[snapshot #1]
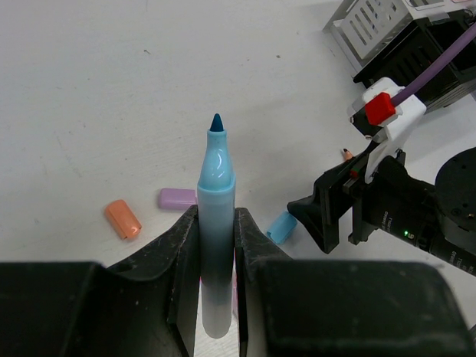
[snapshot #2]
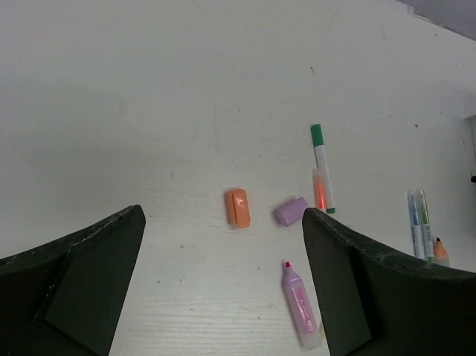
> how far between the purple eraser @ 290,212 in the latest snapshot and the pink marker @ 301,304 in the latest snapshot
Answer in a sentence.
distance from the purple eraser @ 290,212 in the latest snapshot to the pink marker @ 301,304 in the latest snapshot is roughly 109 millimetres
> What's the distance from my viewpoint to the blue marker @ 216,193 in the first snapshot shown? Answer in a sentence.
The camera is separated from the blue marker @ 216,193 in the first snapshot shown by 111 millimetres.
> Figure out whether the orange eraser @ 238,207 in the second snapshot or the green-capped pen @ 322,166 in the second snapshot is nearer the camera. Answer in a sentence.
Looking at the green-capped pen @ 322,166 in the second snapshot and the orange eraser @ 238,207 in the second snapshot, the camera sits closer to the orange eraser.
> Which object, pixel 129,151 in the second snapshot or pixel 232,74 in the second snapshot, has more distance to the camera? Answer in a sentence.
Between pixel 129,151 in the second snapshot and pixel 232,74 in the second snapshot, the greater distance from the camera belongs to pixel 232,74 in the second snapshot.
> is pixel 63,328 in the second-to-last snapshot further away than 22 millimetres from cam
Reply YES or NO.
YES.
